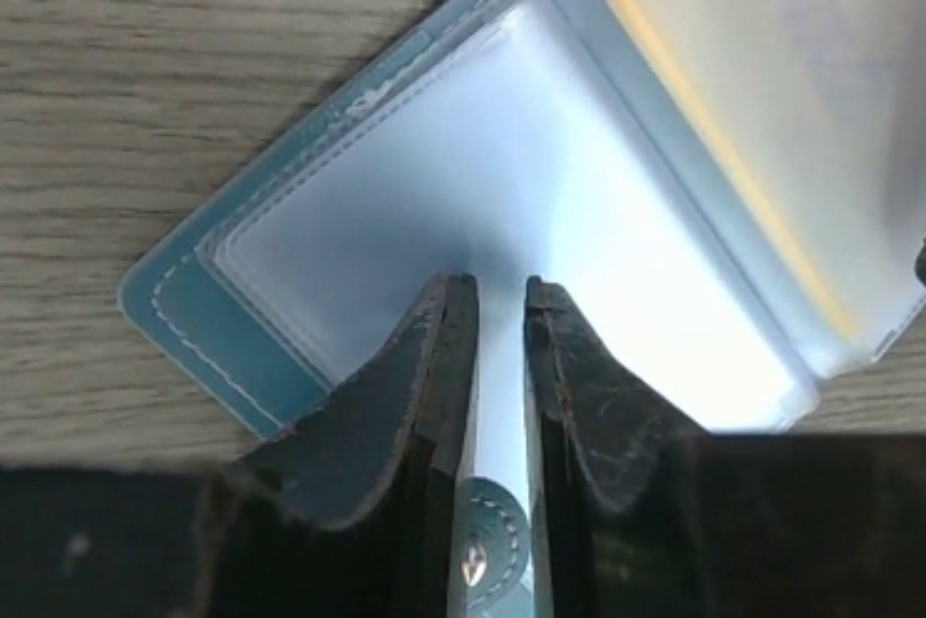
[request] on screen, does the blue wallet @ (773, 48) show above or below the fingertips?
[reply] above
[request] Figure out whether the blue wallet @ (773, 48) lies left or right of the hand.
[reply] right
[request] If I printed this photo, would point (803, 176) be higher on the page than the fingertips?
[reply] yes
